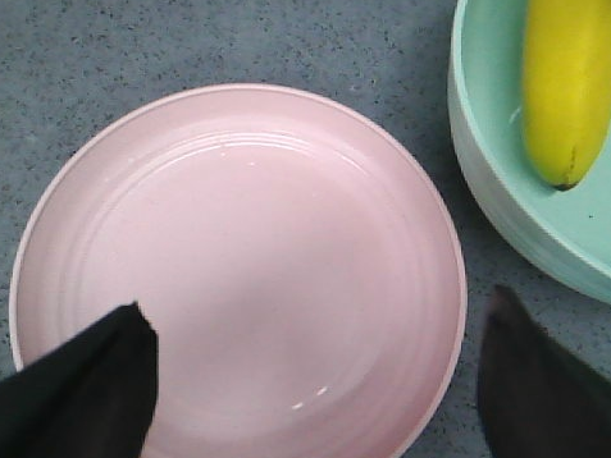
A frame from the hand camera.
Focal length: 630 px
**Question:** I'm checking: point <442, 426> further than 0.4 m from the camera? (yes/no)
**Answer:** No.

